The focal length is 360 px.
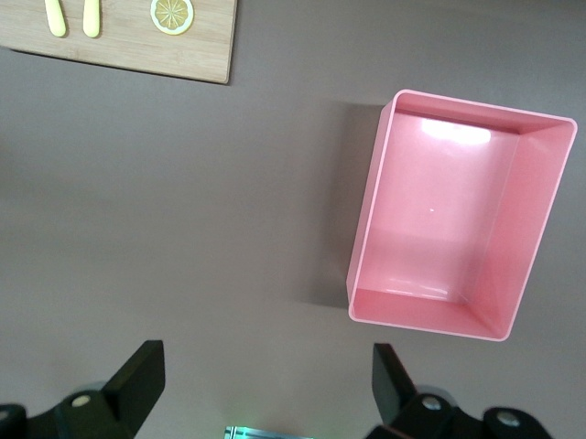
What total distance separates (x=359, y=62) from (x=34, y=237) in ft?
1.95

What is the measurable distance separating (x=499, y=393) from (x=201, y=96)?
0.74 m

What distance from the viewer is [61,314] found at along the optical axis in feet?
2.02

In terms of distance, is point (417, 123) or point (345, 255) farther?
point (345, 255)

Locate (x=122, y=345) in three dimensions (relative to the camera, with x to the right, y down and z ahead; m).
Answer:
(-0.311, 0.223, 0.631)

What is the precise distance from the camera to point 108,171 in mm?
559

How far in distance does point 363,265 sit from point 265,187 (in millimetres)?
207

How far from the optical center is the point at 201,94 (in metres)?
0.53

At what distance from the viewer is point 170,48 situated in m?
0.51

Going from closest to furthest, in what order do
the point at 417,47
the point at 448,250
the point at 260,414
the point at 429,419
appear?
1. the point at 429,419
2. the point at 417,47
3. the point at 448,250
4. the point at 260,414

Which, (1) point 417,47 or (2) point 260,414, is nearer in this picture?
(1) point 417,47

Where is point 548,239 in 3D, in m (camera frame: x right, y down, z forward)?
(0.421, 0.030, 0.582)

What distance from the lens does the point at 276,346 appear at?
632 millimetres

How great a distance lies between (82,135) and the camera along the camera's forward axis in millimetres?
546

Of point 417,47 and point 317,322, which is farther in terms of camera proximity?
point 317,322

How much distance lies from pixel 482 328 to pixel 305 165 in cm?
37.6

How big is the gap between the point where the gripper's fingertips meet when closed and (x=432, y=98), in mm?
394

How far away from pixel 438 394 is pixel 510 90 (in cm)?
53.8

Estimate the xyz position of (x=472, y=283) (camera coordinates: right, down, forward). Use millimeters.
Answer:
(302, 108, 602)

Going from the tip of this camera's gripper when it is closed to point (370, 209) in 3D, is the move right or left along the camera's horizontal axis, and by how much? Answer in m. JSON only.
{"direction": "right", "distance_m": 0.112}

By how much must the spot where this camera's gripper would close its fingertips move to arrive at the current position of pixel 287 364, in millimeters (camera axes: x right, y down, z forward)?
(-3, 201, 477)

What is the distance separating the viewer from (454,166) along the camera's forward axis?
21.81 inches

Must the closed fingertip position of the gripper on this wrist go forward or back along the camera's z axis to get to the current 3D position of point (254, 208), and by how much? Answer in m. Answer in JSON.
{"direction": "forward", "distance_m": 0.409}

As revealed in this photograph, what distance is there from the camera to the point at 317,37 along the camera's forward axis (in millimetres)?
513

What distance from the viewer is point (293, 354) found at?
63.6 centimetres

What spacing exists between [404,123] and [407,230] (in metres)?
0.17

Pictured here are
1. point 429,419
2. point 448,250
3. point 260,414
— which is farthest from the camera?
point 260,414
